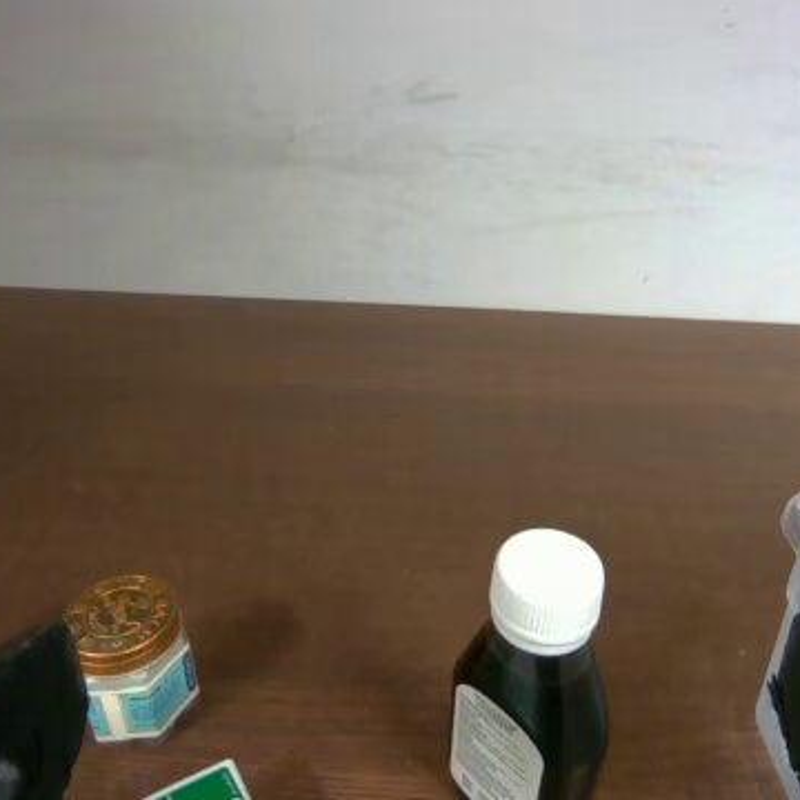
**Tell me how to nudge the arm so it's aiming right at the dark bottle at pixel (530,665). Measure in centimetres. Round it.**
3 cm to the right, 8 cm down.

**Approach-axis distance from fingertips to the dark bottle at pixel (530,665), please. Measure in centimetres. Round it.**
About 7 cm.

